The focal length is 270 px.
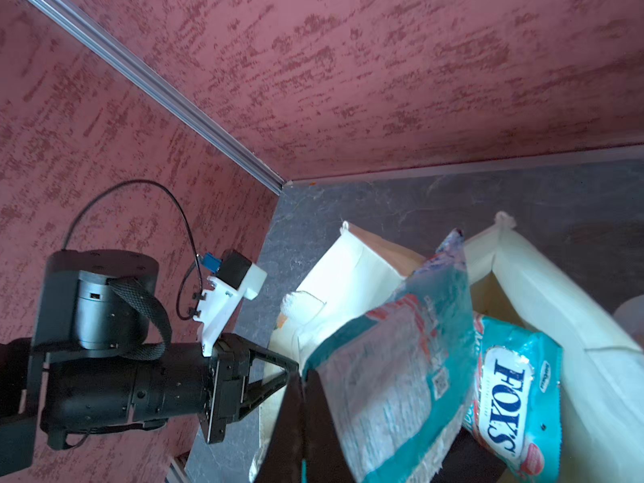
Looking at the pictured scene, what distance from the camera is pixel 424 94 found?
0.409 meters

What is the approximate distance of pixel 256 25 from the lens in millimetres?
371

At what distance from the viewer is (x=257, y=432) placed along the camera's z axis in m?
0.543

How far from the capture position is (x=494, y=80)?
1.188 feet

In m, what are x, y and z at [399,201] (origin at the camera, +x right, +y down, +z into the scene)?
(0.151, -0.076, 0.556)

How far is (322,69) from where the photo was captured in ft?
1.355

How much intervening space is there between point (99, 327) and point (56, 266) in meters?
0.048

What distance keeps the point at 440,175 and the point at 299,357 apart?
1.332 feet

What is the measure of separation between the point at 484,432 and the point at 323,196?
1.712ft

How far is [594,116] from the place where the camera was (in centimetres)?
37.7

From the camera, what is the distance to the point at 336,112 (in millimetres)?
490

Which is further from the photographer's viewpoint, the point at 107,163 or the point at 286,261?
the point at 286,261

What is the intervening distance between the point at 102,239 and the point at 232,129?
1.187ft

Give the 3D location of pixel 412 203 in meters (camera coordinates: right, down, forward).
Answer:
(0.171, -0.069, 0.536)

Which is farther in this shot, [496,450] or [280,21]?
[280,21]

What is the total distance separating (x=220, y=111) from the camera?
23.23 inches

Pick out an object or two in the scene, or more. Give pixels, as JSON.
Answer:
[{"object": "pinched packet", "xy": [398, 376]}]

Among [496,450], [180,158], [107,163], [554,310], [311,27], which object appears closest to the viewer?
[554,310]
